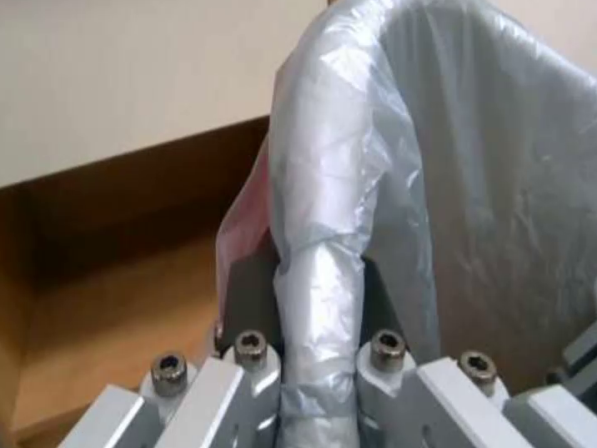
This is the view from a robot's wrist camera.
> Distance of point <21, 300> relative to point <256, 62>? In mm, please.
397
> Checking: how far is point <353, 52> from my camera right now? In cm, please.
10.5
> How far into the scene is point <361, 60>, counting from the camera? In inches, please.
4.2
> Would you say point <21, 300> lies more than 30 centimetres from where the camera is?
yes
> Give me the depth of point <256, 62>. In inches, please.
13.7
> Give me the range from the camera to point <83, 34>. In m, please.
0.284
